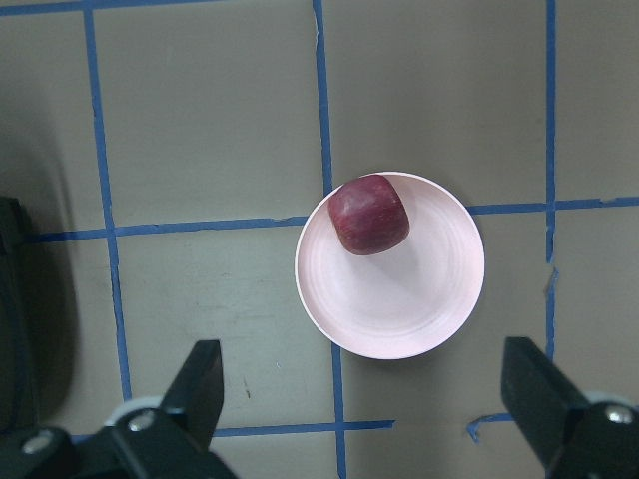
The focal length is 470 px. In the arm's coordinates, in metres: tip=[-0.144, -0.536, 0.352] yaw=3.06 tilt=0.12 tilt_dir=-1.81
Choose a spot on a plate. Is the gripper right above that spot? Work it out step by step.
Plate: pixel (389, 304)
Where the gripper would land: (340, 247)
Error right in the picture ≈ 0.053 m
Error up in the picture ≈ -0.065 m
Picture right, in the arm's axes = (cos(yaw), sin(yaw)) = (cos(3.06), sin(3.06)) = (-0.997, 0.082)
Picture up, in the arm's axes = (-sin(yaw), cos(yaw)) = (-0.082, -0.997)
Move = error right * picture right + error up * picture up = 0.053 * (-0.997, 0.082) + (-0.065) * (-0.082, -0.997) = (-0.048, 0.069) m
New position = tip + move = (-0.144, -0.536) + (-0.048, 0.069) = (-0.192, -0.467) m
Distance to move = sqrt((-0.048)^2 + 0.069^2) = 0.084 m
Lined up (within 0.02 m)? 0.084 >= 0.02, so no
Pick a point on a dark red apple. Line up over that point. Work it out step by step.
Dark red apple: pixel (366, 210)
Where the gripper would land: (340, 247)
Error right in the picture ≈ 0.024 m
Error up in the picture ≈ 0.041 m
Picture right, in the arm's axes = (cos(yaw), sin(yaw)) = (cos(3.06), sin(3.06)) = (-0.997, 0.082)
Picture up, in the arm's axes = (-sin(yaw), cos(yaw)) = (-0.082, -0.997)
Move = error right * picture right + error up * picture up = 0.024 * (-0.997, 0.082) + 0.041 * (-0.082, -0.997) = (-0.027, -0.039) m
New position = tip + move = (-0.144, -0.536) + (-0.027, -0.039) = (-0.171, -0.575) m
Distance to move = sqrt((-0.027)^2 + (-0.039)^2) = 0.047 m
Already lined up (within 0.02 m)? 0.047 >= 0.02, so no
